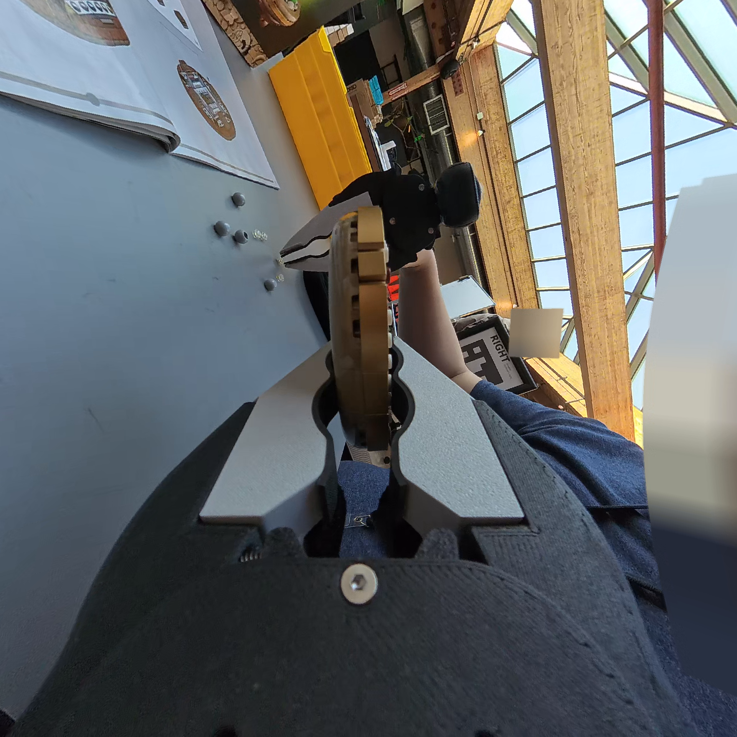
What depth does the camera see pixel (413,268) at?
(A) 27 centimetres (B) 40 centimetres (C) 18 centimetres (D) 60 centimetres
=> B
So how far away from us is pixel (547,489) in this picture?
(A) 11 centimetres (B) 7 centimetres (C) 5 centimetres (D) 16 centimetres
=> B
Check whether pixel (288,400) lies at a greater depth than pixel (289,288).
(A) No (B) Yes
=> A
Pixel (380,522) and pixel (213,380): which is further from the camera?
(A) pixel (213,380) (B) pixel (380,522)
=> B
